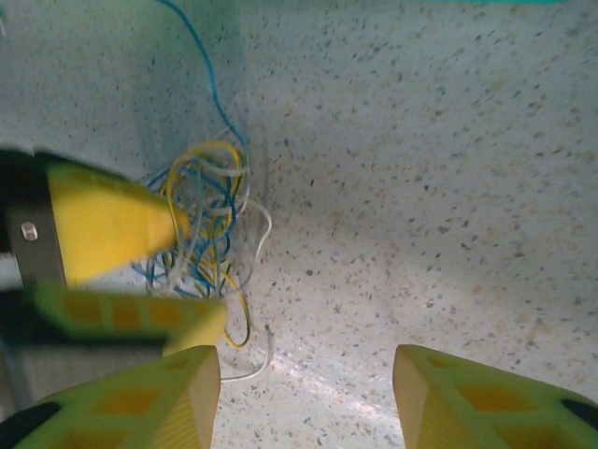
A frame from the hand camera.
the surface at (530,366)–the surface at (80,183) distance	20.1 cm.
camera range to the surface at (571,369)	14.1 cm.
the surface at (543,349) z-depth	14.6 cm.
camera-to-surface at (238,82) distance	22.8 cm.
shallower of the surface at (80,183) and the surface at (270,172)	The surface at (80,183).
